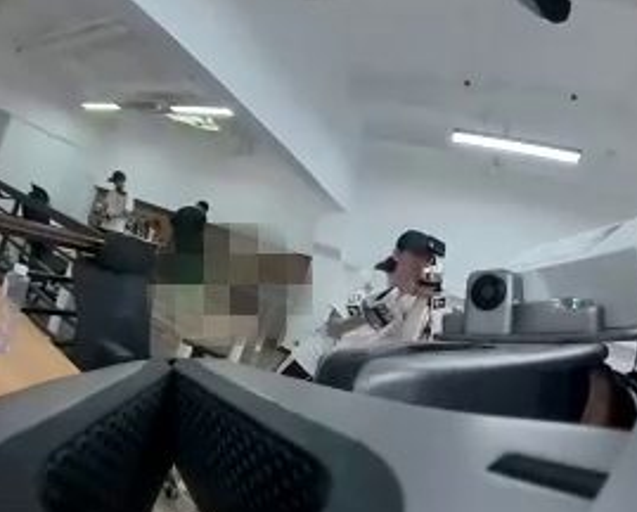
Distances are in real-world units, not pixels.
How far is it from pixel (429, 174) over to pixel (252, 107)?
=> About 3.12 metres.
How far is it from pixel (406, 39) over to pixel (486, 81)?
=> About 0.97 metres.
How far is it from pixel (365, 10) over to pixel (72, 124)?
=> About 5.19 metres.
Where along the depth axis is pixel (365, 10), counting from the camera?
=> Estimated at 2.78 metres.
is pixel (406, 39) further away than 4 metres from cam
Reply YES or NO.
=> NO
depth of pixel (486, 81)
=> Around 3.44 metres.
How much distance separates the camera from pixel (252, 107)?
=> About 2.34 metres.
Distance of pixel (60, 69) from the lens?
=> Roughly 4.53 metres from the viewpoint.
